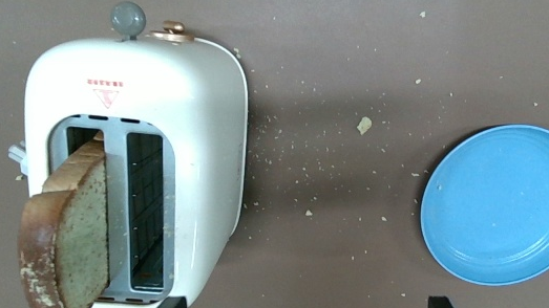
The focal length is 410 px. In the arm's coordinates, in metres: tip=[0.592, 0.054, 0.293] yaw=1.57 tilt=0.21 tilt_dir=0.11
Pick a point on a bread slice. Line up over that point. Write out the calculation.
Bread slice: at (67, 242)
Where the gripper would land: (318, 129)
Offset right in the picture ≈ -0.154 m
Offset up in the picture ≈ -0.017 m
Picture right, in the arm's axes = (cos(yaw), sin(yaw)) = (cos(1.57), sin(1.57)) = (0.001, 1.000)
Picture up, in the arm's axes = (-sin(yaw), cos(yaw)) = (-1.000, 0.001)
Move = offset right * picture right + offset up * picture up = -0.154 * (0.001, 1.000) + (-0.017) * (-1.000, 0.001) = (0.017, -0.154) m
New position = tip + move = (0.592, 0.054) + (0.017, -0.154) = (0.609, -0.100) m
Length of the move = sqrt(0.017^2 + (-0.154)^2) = 0.155 m
Lined up already (within 0.02 m)? 0.155 >= 0.02, so no
